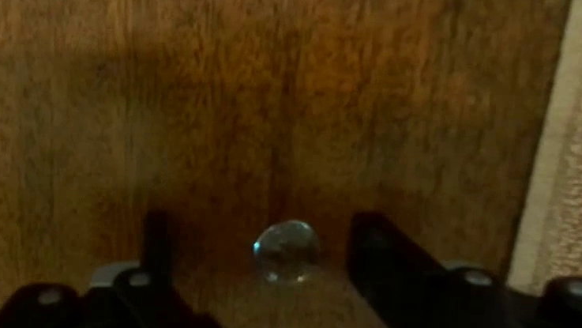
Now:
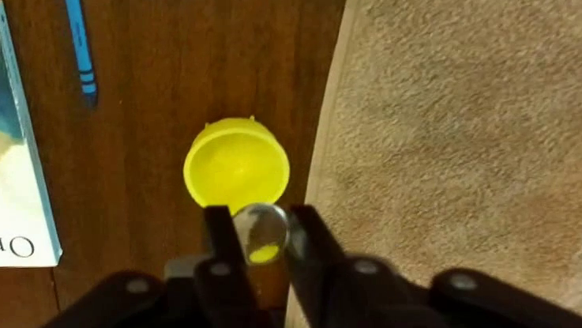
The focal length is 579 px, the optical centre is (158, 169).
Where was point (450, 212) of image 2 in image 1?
out of view
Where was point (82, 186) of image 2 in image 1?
out of view
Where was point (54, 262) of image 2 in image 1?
out of view
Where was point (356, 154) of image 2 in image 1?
out of view
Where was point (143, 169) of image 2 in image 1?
out of view
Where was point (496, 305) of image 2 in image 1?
on the gripper
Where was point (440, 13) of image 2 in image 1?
out of view
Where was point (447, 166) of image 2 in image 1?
out of view
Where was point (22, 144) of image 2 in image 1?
out of view
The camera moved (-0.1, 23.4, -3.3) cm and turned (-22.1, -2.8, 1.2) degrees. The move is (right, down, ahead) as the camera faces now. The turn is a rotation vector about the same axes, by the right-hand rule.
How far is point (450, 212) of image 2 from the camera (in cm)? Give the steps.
Match in image 1: out of view, so can't triangulate
Depth by eye: about 36.8 cm
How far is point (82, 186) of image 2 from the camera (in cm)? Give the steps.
Match in image 1: out of view, so can't triangulate
Depth by eye: about 38.4 cm
